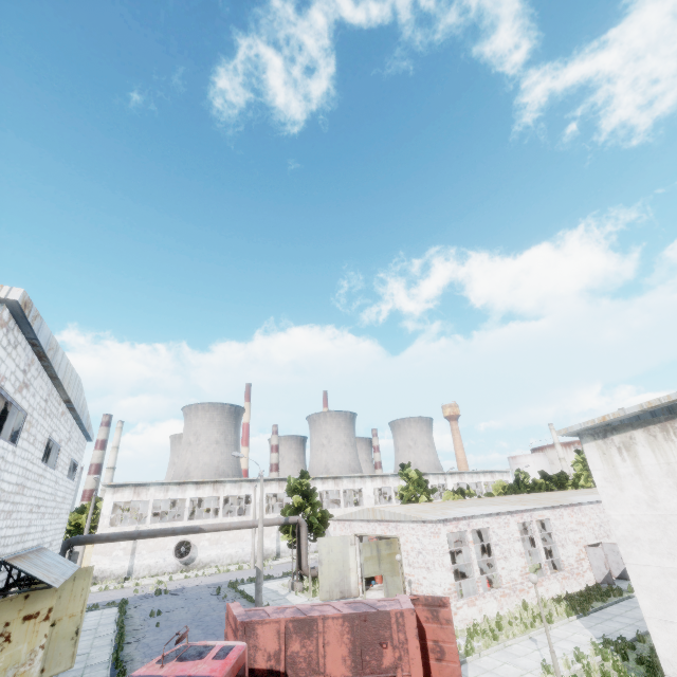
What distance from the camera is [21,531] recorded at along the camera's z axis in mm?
12148

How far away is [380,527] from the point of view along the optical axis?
23.3 meters

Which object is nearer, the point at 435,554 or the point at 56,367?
the point at 56,367

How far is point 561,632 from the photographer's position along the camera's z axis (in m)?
16.2

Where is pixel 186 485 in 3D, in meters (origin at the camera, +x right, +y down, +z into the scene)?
(-19.37, 18.69, 43.19)

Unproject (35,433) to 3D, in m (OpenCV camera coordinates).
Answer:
(-10.55, 3.30, 11.78)

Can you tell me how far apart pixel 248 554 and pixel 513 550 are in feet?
114

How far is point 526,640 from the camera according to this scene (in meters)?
15.6

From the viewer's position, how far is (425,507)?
2406cm

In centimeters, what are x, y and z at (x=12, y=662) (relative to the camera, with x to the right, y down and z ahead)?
(-1036, 1030, 1075)

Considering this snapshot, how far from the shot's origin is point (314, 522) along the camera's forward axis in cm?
3120

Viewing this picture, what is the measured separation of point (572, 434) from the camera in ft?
41.2

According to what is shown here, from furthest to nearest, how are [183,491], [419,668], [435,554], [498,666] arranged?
[183,491] > [435,554] > [498,666] > [419,668]

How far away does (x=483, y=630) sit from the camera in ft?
52.0

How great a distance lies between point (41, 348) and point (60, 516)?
45.4 feet

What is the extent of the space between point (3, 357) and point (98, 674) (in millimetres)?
16482

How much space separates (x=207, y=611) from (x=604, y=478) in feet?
85.6

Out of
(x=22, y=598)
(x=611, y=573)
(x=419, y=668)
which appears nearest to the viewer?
(x=419, y=668)

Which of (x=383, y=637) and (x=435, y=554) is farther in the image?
(x=435, y=554)

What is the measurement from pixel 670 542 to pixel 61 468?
24217 mm

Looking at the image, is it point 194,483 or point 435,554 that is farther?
point 194,483

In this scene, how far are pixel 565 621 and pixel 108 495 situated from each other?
4414 cm

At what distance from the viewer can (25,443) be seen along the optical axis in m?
11.0
